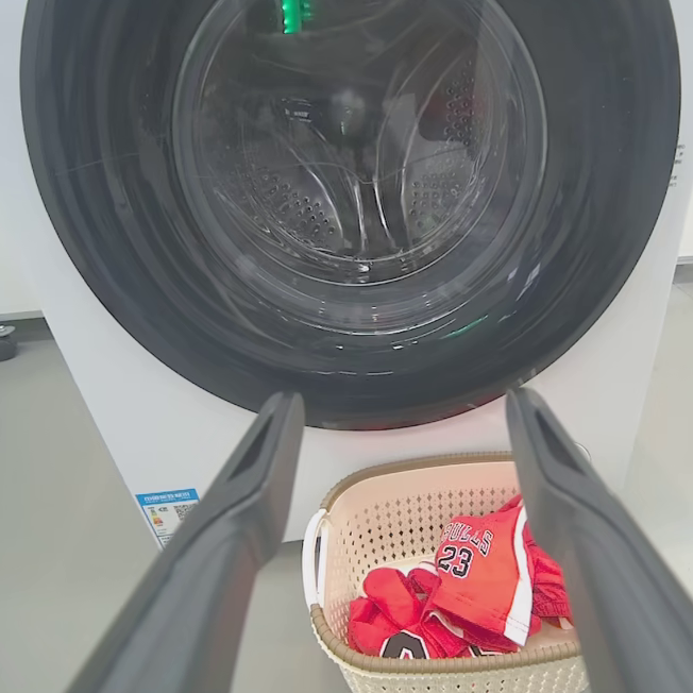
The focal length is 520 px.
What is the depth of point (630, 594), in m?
0.062
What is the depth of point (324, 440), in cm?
54.2
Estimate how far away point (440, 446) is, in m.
0.562
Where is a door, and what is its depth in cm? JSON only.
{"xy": [353, 366], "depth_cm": 46.8}
